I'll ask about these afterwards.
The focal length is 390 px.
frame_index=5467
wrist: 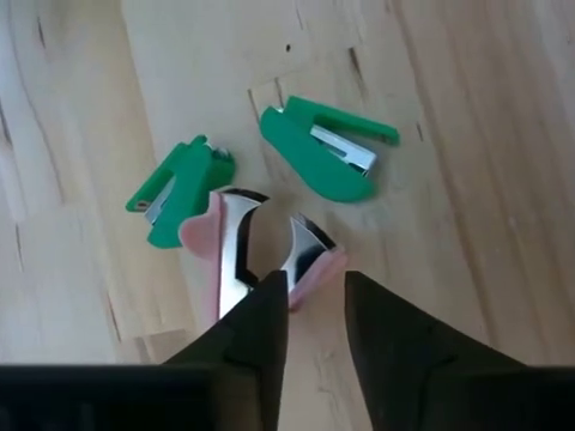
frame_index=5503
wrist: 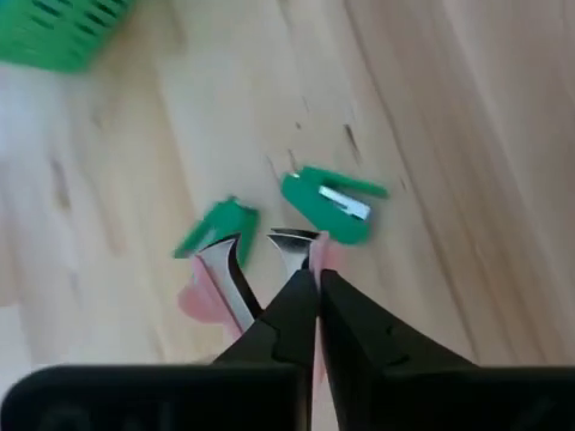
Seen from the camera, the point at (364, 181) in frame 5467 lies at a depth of 11.0 cm.
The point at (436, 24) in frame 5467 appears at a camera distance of 11.5 cm.
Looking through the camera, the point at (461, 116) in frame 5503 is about 14.6 cm away.
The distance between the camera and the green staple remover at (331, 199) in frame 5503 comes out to 14.8 cm.
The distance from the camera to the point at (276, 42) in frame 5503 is 17.5 cm.
